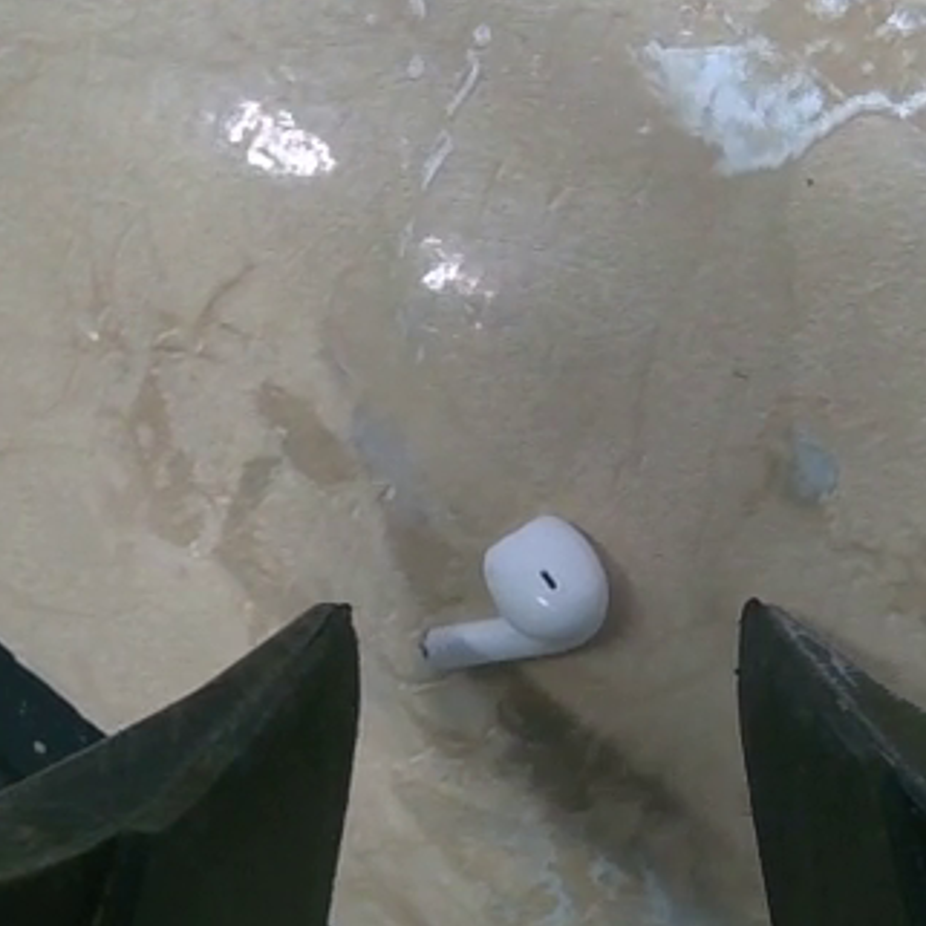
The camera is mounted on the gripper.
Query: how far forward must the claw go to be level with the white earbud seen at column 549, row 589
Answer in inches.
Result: 0.2
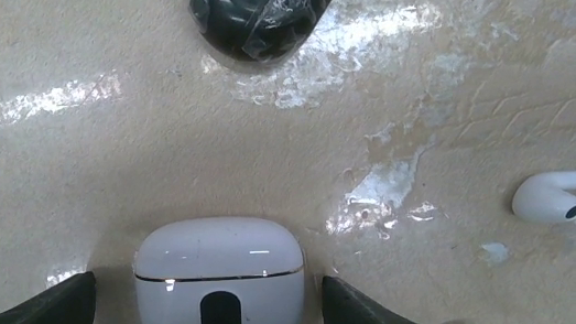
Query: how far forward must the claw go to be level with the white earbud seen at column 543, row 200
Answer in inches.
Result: 0.5
